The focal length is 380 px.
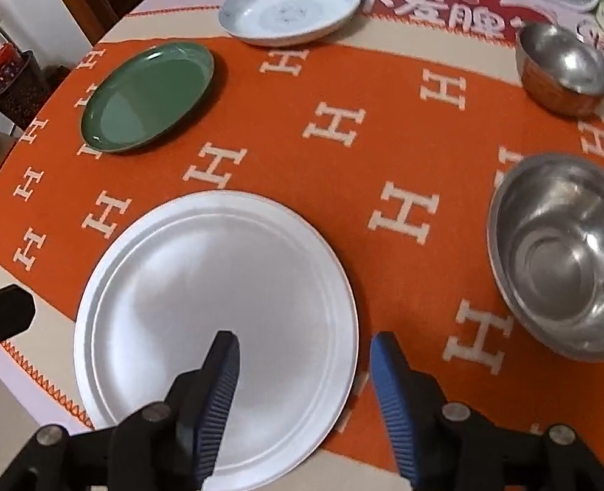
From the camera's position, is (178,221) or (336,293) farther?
(178,221)

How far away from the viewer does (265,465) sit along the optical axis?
20.6 centimetres

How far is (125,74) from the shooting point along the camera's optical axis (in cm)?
40.3

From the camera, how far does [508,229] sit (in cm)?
23.5

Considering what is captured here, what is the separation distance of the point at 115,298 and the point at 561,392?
13.96 inches

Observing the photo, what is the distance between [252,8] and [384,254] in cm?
37.8

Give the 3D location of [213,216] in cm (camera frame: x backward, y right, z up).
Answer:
(-28.7, -7.0, 2.2)

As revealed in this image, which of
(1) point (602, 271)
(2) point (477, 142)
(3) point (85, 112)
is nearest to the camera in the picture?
(1) point (602, 271)

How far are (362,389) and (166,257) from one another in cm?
18.3

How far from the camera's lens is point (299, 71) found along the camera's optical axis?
36.2cm

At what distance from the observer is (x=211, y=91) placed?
372 mm

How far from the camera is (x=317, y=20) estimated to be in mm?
390

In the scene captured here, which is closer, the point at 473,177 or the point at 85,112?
the point at 473,177

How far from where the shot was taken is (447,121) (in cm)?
30.8

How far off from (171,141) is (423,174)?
24.4cm

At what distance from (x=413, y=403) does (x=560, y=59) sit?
1.260ft

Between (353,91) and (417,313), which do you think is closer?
(417,313)

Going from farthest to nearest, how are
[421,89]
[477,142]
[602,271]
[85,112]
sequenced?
1. [85,112]
2. [421,89]
3. [477,142]
4. [602,271]

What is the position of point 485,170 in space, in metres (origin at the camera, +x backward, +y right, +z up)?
(-0.283, 0.155, 0.063)

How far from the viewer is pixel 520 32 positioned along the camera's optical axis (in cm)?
27.2

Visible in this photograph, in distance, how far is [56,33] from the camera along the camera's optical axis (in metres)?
1.100

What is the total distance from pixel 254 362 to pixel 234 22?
399mm

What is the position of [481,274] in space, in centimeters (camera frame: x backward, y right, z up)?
(-25.0, 13.1, -2.2)
